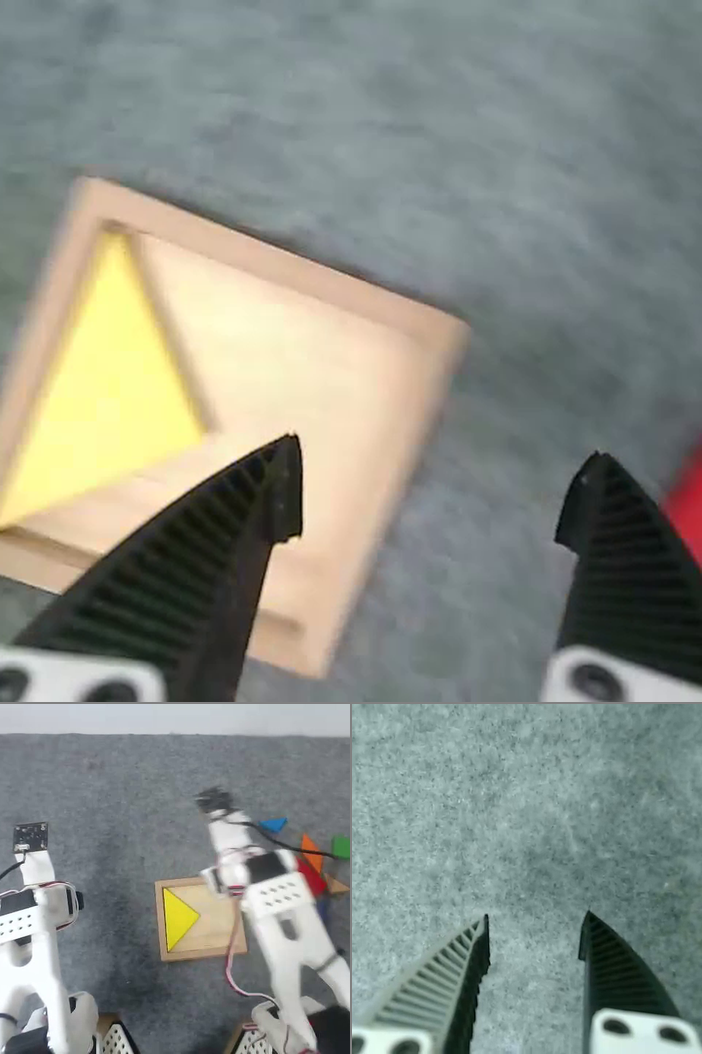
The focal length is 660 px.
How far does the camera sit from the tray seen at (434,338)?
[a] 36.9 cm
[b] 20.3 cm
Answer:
b
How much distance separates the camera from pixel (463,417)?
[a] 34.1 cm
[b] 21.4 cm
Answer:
b
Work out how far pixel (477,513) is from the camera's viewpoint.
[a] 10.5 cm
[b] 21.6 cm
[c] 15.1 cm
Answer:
b
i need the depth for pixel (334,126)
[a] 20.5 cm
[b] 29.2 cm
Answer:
a
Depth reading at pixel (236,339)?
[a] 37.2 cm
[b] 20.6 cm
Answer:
b
